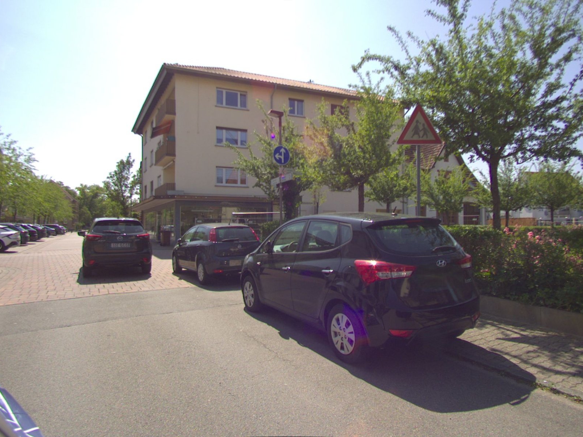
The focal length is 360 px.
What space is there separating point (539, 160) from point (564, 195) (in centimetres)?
1926

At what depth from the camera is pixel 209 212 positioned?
2940 cm

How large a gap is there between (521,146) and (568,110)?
2.83 feet

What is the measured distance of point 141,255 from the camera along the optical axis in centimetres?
997

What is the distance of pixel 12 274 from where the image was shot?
1204cm

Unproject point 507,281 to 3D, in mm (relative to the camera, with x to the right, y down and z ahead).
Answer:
(3166, 892, 5338)

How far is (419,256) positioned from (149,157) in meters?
34.9

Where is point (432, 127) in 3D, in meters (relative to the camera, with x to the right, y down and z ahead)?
(2.53, -1.59, 6.53)

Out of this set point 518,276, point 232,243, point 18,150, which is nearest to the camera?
point 518,276

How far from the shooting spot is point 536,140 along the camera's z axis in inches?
232

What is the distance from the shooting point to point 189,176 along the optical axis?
25.4 metres

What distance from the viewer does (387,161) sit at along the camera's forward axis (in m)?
9.29

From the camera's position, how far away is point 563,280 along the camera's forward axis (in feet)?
16.6

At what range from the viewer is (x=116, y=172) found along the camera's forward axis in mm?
39174

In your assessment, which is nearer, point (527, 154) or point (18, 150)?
point (527, 154)

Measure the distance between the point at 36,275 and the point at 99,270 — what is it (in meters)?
3.81

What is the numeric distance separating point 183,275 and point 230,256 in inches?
123

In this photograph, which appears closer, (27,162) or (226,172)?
(226,172)

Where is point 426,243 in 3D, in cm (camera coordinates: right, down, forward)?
(142, 26, 383)

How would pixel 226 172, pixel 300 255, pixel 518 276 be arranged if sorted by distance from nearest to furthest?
pixel 300 255 < pixel 518 276 < pixel 226 172

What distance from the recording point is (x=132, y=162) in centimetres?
3965

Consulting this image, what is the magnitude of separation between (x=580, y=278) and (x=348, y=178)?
5528mm

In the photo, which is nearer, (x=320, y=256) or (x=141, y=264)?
(x=320, y=256)
